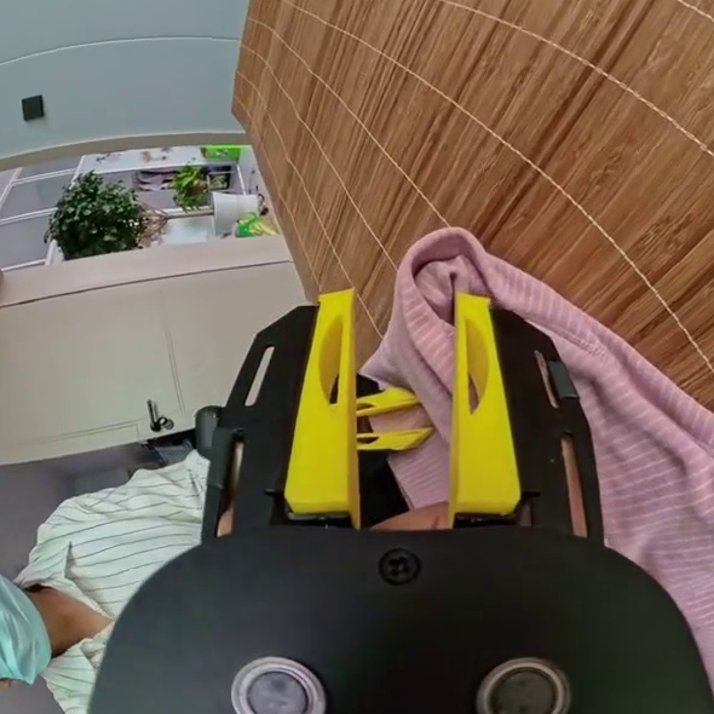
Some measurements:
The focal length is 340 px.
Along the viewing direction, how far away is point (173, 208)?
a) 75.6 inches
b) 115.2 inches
b)
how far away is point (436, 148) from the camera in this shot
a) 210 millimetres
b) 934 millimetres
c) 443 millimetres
a)
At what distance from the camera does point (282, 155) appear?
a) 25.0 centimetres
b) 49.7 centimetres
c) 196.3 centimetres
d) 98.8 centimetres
b)
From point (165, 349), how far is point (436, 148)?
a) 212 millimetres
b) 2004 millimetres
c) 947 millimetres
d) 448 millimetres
b)
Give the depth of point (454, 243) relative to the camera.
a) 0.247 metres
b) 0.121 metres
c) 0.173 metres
c)
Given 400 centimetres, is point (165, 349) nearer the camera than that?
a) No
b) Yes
b)
